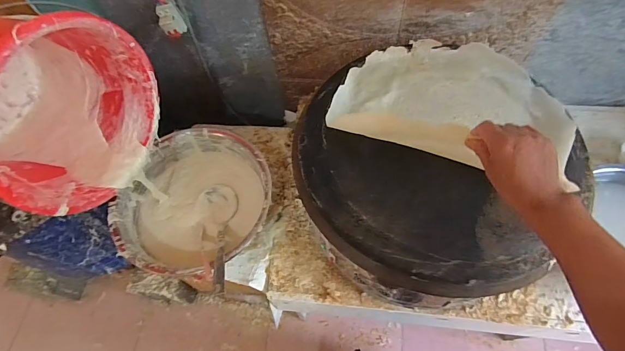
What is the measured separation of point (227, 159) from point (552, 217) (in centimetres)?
79.2

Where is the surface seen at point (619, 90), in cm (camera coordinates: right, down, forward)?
(85.9, -23.9, 99.3)

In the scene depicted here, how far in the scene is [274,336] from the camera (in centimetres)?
135.4

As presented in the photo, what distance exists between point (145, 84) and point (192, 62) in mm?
378

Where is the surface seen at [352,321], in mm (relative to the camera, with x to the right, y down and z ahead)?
(150, 546, 1327)

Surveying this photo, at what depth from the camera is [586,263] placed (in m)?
0.37

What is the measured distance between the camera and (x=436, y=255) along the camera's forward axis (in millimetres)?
587

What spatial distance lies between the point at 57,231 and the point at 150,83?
498 millimetres

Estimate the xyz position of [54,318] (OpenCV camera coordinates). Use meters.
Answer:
(-1.051, 0.583, 1.444)

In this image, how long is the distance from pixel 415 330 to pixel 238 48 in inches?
45.16

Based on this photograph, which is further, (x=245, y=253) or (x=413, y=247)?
(x=245, y=253)

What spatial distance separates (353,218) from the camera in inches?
24.54

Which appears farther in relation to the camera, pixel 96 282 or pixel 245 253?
pixel 96 282

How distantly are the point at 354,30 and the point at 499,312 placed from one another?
2.480 feet

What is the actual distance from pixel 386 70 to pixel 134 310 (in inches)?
54.32

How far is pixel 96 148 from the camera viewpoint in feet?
2.72

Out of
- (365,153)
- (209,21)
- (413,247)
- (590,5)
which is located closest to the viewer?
(413,247)

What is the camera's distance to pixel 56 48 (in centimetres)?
81.2

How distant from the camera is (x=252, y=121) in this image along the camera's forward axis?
1.26m

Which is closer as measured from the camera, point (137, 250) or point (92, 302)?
point (137, 250)

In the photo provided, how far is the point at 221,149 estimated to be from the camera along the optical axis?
1.01 m

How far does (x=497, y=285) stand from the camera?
56.6cm

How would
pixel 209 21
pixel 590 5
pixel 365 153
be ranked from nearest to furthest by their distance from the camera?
pixel 365 153 < pixel 590 5 < pixel 209 21
